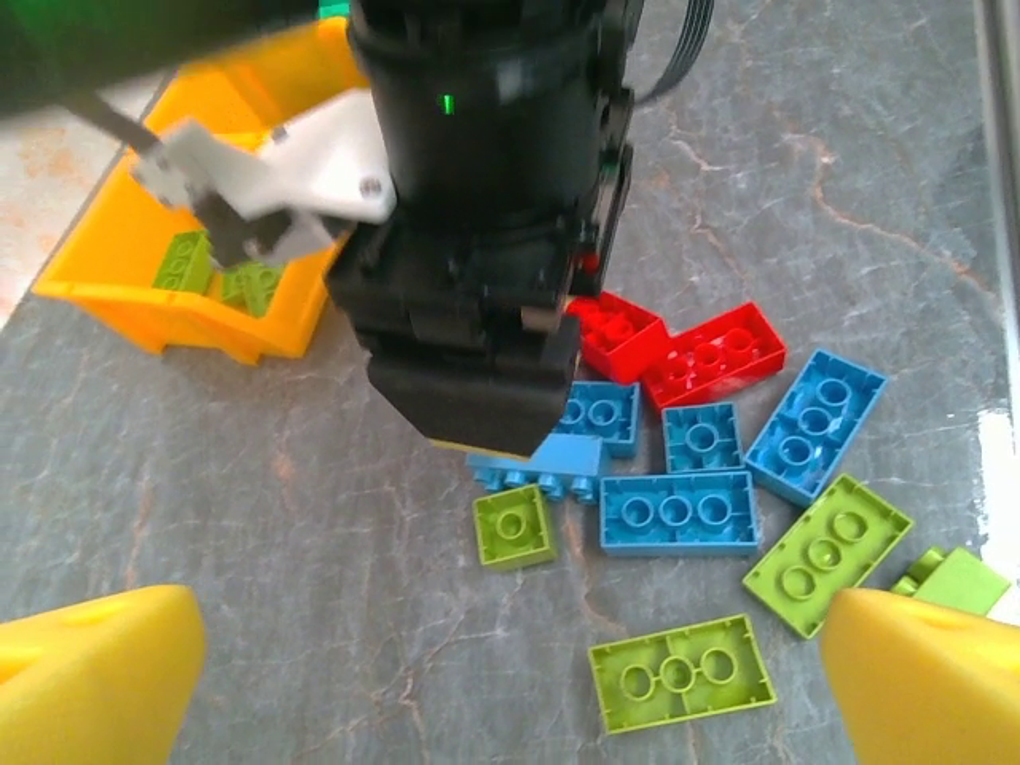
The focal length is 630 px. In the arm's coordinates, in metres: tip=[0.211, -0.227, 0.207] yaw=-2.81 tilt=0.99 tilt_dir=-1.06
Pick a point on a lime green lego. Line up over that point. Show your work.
Lime green lego: at (689, 673)
Going straight down, the gripper lands at: (642, 692)
Offset right in the picture ≈ 0.019 m
Offset up in the picture ≈ 0.006 m
Picture right, in the arm's axes = (cos(yaw), sin(yaw)) = (cos(-2.81), sin(-2.81)) = (-0.946, -0.326)
Picture up, in the arm's axes = (-sin(yaw), cos(yaw)) = (0.326, -0.946)
Move = offset right * picture right + offset up * picture up = 0.019 * (-0.946, -0.326) + 0.006 * (0.326, -0.946) = (-0.016, -0.012) m
Target = tip + move = (0.211, -0.227) + (-0.016, -0.012) = (0.195, -0.239) m
Length of the move = sqrt((-0.016)^2 + (-0.012)^2) = 0.02000 m
Already lined up (within 0.02 m)? 0.02000 >= 0.02, so no
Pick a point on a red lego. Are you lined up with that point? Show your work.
Red lego: at (721, 357)
Going straight down, the gripper lands at: (642, 692)
Offset right in the picture ≈ 0.054 m
Offset up in the picture ≈ 0.140 m
Picture right, in the arm's axes = (cos(yaw), sin(yaw)) = (cos(-2.81), sin(-2.81)) = (-0.946, -0.326)
Picture up, in the arm's axes = (-sin(yaw), cos(yaw)) = (0.326, -0.946)
Move = offset right * picture right + offset up * picture up = 0.054 * (-0.946, -0.326) + 0.140 * (0.326, -0.946) = (-0.005, -0.150) m
Target = tip + move = (0.211, -0.227) + (-0.005, -0.150) = (0.206, -0.377) m
Length of the move = sqrt((-0.005)^2 + (-0.150)^2) = 0.150 m
Lined up (within 0.02 m)? 0.150 >= 0.02, so no
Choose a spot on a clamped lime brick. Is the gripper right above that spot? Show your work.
Clamped lime brick: at (512, 518)
Going straight down, the gripper lands at: (642, 692)
Offset right in the picture ≈ -0.051 m
Offset up in the picture ≈ 0.075 m
Picture right, in the arm's axes = (cos(yaw), sin(yaw)) = (cos(-2.81), sin(-2.81)) = (-0.946, -0.326)
Picture up, in the arm's axes = (-sin(yaw), cos(yaw)) = (0.326, -0.946)
Move = offset right * picture right + offset up * picture up = -0.051 * (-0.946, -0.326) + 0.075 * (0.326, -0.946) = (0.073, -0.054) m
Target = tip + move = (0.211, -0.227) + (0.073, -0.054) = (0.284, -0.281) m
Length of the move = sqrt(0.073^2 + (-0.054)^2) = 0.091 m
Lined up (within 0.02 m)? 0.091 >= 0.02, so no
